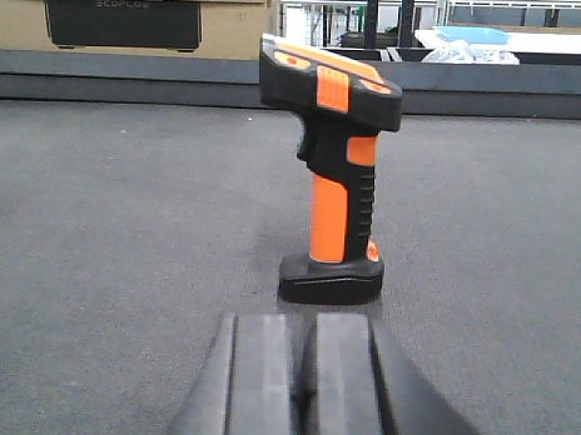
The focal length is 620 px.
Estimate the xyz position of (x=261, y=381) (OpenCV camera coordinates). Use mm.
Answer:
(-4, 24, 90)

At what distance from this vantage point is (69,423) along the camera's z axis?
1.127 ft

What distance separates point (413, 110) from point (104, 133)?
489mm

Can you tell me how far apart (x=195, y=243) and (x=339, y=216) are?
0.535 ft

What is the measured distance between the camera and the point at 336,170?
43.2 cm

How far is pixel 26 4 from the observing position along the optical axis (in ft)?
3.332

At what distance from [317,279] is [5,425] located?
8.49 inches

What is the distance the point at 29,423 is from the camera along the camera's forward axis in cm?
34.3

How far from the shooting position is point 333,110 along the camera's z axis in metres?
0.399

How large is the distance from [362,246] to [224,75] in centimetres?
63.2

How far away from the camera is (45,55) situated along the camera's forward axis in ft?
3.353

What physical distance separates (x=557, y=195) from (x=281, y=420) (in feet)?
2.177

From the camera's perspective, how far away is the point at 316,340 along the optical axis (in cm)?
10.6

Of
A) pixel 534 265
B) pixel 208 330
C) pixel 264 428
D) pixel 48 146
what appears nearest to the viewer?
pixel 264 428

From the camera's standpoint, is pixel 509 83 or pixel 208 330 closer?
pixel 208 330

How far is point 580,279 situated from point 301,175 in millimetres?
328

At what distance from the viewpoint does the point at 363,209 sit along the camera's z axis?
1.454ft

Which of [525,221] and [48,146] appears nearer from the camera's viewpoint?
[525,221]

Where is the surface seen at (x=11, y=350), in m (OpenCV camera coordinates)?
(-0.176, 0.084, 0.402)

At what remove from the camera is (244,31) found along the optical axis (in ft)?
3.384

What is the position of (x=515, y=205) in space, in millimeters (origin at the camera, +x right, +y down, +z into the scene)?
(236, -12, 648)

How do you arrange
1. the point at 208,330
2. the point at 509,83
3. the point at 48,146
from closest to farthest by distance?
1. the point at 208,330
2. the point at 48,146
3. the point at 509,83
